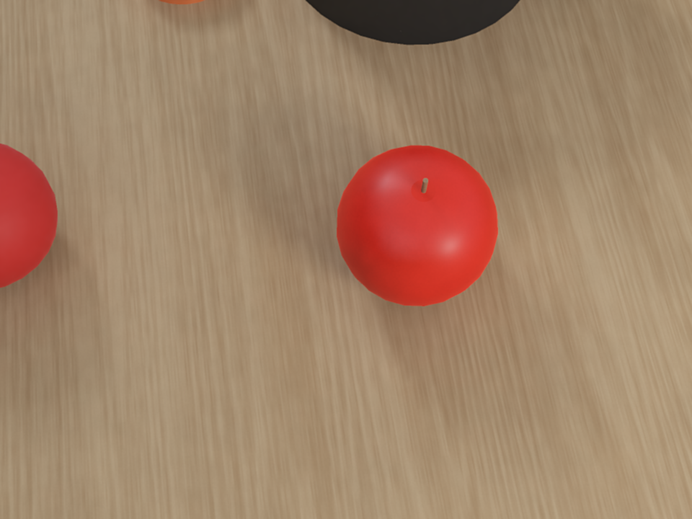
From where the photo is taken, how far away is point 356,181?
18.02 inches

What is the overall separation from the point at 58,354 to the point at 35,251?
55 mm

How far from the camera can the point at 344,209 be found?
1.504 ft

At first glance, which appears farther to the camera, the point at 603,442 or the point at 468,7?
the point at 468,7

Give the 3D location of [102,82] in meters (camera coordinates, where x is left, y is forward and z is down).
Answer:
(0.142, 0.549, -0.103)

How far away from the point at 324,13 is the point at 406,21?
0.055 m

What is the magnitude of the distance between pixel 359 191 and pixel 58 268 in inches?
6.75

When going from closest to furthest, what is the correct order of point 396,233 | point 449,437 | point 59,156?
point 396,233, point 449,437, point 59,156

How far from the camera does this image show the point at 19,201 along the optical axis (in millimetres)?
451

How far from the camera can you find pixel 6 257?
1.481ft

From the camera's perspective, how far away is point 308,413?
1.549 ft

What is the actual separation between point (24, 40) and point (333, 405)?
0.289 m

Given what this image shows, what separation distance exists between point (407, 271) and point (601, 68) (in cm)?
20.8

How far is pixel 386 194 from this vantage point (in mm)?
441

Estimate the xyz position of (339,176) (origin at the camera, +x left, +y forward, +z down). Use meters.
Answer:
(0.003, 0.527, -0.046)

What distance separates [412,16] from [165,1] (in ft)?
0.502

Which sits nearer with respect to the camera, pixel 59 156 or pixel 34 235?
pixel 34 235

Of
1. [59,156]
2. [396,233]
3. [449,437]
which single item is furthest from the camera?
[59,156]

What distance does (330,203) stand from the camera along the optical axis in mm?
520

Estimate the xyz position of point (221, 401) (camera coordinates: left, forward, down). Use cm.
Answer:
(6.3, 47.4, 7.2)

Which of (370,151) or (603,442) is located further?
(370,151)

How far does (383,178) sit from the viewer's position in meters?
0.447

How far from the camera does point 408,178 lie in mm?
443
